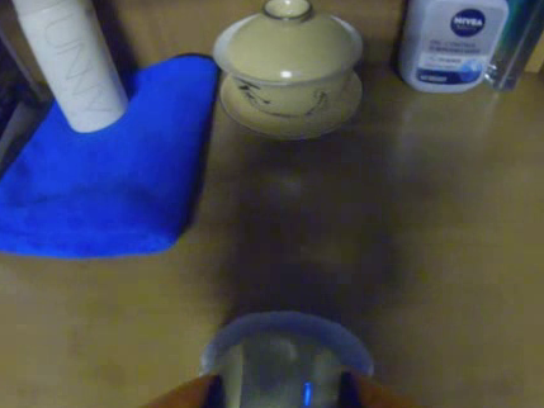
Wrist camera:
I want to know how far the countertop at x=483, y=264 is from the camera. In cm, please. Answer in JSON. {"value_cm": 18.0}
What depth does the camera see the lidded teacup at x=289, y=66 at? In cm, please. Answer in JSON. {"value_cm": 19.0}
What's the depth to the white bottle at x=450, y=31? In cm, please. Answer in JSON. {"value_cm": 19.5}
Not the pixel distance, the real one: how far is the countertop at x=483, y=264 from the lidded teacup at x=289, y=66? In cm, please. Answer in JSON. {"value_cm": 14.7}
